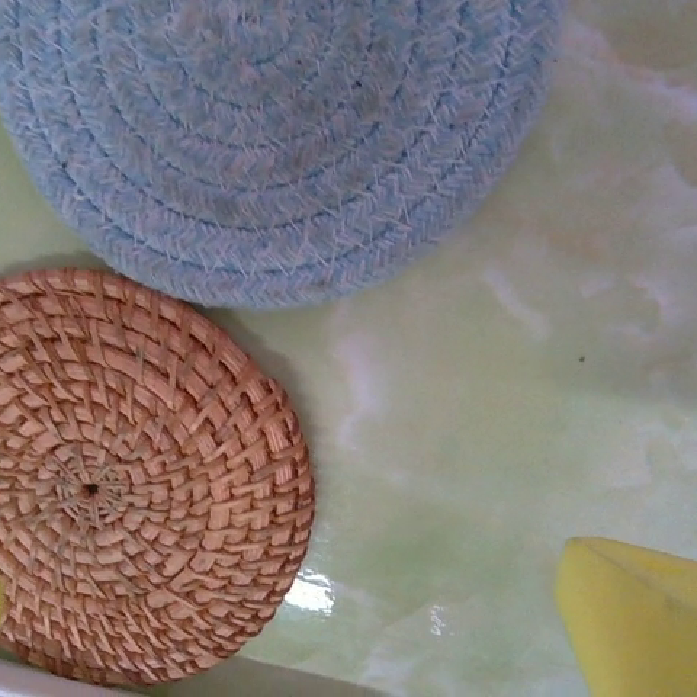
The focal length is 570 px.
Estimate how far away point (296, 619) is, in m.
0.141
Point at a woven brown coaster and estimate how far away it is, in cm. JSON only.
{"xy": [95, 479], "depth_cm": 13.4}
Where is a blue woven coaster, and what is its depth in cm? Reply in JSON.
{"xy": [263, 131], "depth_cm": 10.9}
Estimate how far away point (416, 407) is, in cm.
12.4
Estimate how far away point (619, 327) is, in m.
0.115
